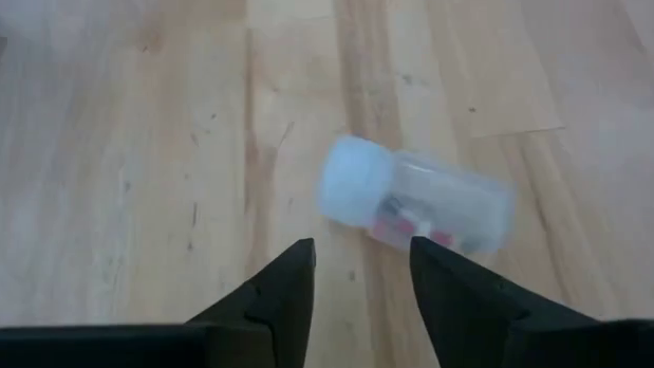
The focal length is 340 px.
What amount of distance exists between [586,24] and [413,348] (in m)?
0.172

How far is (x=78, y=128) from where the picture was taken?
171mm

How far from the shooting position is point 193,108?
0.554 ft

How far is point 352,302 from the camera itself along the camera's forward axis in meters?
0.131

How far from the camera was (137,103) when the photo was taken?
17.3 centimetres

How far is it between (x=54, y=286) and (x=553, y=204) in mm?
210

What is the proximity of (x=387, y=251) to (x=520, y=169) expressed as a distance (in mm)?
67

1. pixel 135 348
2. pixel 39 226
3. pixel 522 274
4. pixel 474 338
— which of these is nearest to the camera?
pixel 135 348

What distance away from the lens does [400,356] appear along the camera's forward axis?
123 mm

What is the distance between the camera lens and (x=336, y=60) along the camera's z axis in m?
0.171

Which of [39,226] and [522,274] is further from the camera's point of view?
[39,226]

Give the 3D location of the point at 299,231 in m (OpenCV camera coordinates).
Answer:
(-0.011, 0.020, 0.143)

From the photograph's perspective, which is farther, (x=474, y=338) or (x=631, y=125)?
(x=631, y=125)

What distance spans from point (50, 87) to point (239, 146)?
11.4cm

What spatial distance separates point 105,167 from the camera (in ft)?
0.530

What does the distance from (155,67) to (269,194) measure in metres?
0.097

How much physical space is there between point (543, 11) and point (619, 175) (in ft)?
0.295

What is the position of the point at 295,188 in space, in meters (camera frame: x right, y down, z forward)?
(-0.014, 0.002, 0.149)

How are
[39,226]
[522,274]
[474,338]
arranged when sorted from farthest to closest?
[39,226], [522,274], [474,338]

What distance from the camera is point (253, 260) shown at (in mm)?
140

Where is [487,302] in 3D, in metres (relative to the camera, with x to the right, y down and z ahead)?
(0.030, 0.022, 0.063)

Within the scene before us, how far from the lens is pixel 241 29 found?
18.4 centimetres

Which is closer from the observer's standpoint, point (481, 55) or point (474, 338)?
point (474, 338)
